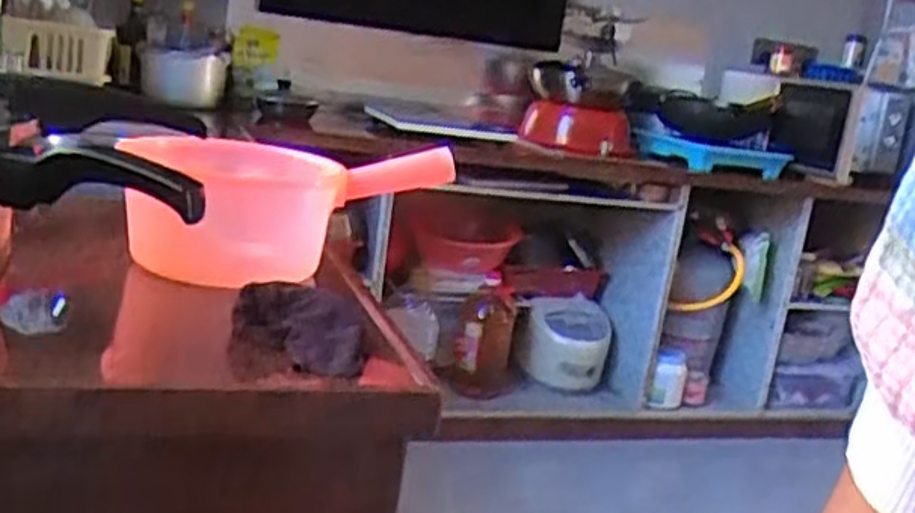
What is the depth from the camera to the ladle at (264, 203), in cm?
95.0
